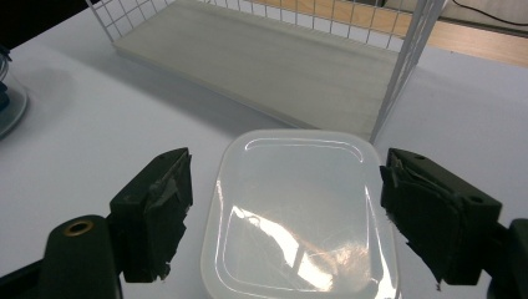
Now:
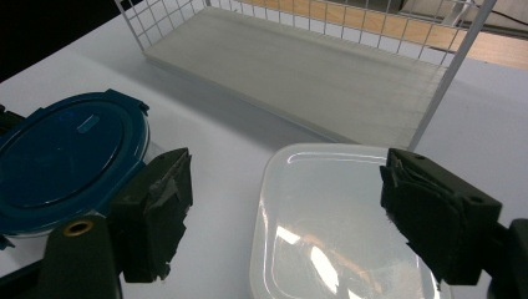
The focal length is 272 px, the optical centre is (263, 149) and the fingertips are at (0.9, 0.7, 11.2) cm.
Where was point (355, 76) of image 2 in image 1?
[324, 65]
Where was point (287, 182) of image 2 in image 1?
[244, 168]
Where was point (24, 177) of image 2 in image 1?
out of view
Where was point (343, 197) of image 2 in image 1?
[300, 181]
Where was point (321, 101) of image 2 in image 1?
[290, 90]
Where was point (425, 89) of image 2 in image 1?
[391, 77]
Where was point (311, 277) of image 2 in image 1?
[263, 261]
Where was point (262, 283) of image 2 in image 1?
[212, 268]
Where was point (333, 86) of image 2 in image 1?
[301, 75]
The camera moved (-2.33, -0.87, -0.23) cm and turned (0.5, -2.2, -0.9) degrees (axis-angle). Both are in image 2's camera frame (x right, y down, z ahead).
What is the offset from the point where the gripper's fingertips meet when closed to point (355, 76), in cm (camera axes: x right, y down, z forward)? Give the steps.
In image 1: (324, 65)
Lens distortion: small
Without the rotation = (324, 65) rotated by (-0.5, 2.2, 0.9) degrees = (336, 68)
Disparity in x = 336 - 355 = -19 px
Pixels from centre = 336 - 263 = 73 px
Depth = (focal length * move right - pixels from centre * move ahead) / disparity = (272 * (-2.33) - 73 * (-0.23)) / (-19) = (-633.76 - (-16.79)) / (-19) = -616.97 / (-19) = 32.5 cm
Right of the camera = (x - centre x) * depth / focal length = (355 - 263) * 32.5 / 272 = 11.0 cm
Down from the camera = (y - centre y) * depth / focal length = (76 - 149) * 32.5 / 272 = -8.7 cm
From the fingertips = (right, down, depth) - fingertips = (11.0, -8.7, 32.5) - (0.9, 0.7, 11.2) = (10.1, -9.4, 21.3) cm
Would closing now pinch that exact spot? no
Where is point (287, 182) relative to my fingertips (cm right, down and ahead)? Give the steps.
In image 1: (244, 168)
Lens distortion: small
Without the rotation = (244, 168) rotated by (-0.5, 2.2, 0.9) degrees = (254, 170)
Disparity in x = 254 - 287 = -33 px
Pixels from centre = 254 - 263 = -9 px
Depth = (focal length * move right - pixels from centre * move ahead) / disparity = (272 * (-2.33) - (-9) * (-0.23)) / (-33) = (-633.76 - 2.07) / (-33) = -635.83 / (-33) = 19.3 cm
Right of the camera = (x - centre x) * depth / focal length = (287 - 263) * 19.3 / 272 = 1.7 cm
Down from the camera = (y - centre y) * depth / focal length = (182 - 149) * 19.3 / 272 = 2.3 cm
From the fingertips = (right, down, depth) - fingertips = (1.7, 2.3, 19.3) - (0.9, 0.7, 11.2) = (0.8, 1.6, 8.1) cm
Would closing now pinch that exact spot? no
